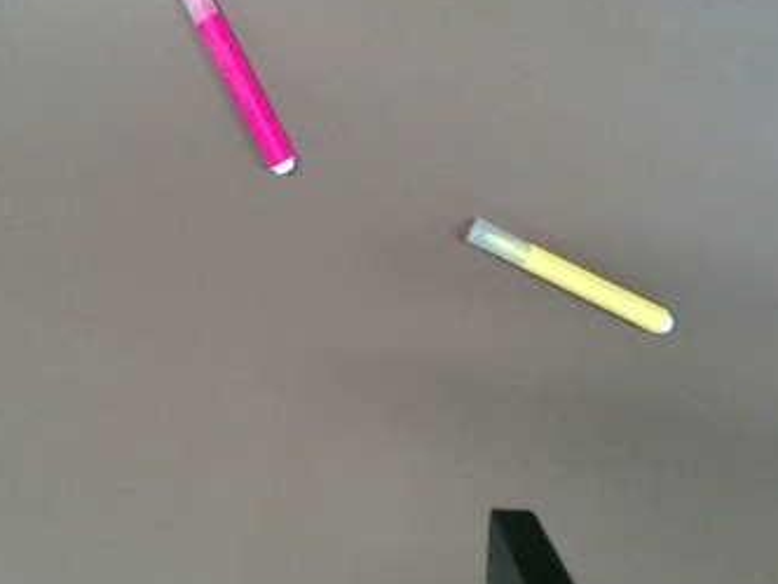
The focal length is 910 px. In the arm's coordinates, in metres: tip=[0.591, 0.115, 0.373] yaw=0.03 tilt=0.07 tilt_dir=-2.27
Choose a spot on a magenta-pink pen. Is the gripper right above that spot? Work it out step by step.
Magenta-pink pen: pixel (221, 43)
Going straight down, the gripper lands at: (296, 195)
Gap right in the picture ~ -0.041 m
Gap up in the picture ~ 0.088 m
Picture right, in the arm's axes = (cos(yaw), sin(yaw)) = (cos(0.03), sin(0.03)) = (1.000, 0.030)
Picture up, in the arm's axes = (-sin(yaw), cos(yaw)) = (-0.030, 1.000)
Move = gap right * picture right + gap up * picture up = -0.041 * (1.000, 0.030) + 0.088 * (-0.030, 1.000) = (-0.044, 0.087) m
Target = tip + move = (0.591, 0.115) + (-0.044, 0.087) = (0.547, 0.202) m
Length of the move = sqrt((-0.044)**2 + 0.087**2) = 0.097 m
Lined up (within 0.02 m)? 0.097 >= 0.02, so no
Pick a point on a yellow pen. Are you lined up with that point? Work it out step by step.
Yellow pen: pixel (490, 238)
Going straight down, the gripper lands at: (296, 195)
Gap right in the picture ~ 0.112 m
Gap up in the picture ~ -0.024 m
Picture right, in the arm's axes = (cos(yaw), sin(yaw)) = (cos(0.03), sin(0.03)) = (1.000, 0.030)
Picture up, in the arm's axes = (-sin(yaw), cos(yaw)) = (-0.030, 1.000)
Move = gap right * picture right + gap up * picture up = 0.112 * (1.000, 0.030) + (-0.024) * (-0.030, 1.000) = (0.113, -0.021) m
Target = tip + move = (0.591, 0.115) + (0.113, -0.021) = (0.704, 0.094) m
Length of the move = sqrt(0.113**2 + (-0.021)**2) = 0.115 m
Lined up (within 0.02 m)? 0.115 >= 0.02, so no
